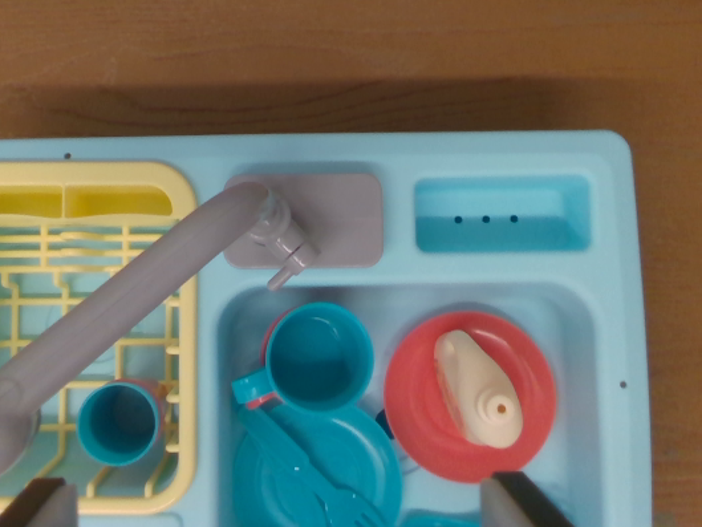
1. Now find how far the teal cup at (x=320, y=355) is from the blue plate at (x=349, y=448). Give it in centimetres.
5.9 centimetres
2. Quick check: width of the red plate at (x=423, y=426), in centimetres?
9.8 centimetres
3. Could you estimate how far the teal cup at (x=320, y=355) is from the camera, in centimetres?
46.9 centimetres
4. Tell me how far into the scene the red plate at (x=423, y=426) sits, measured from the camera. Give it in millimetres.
476 millimetres
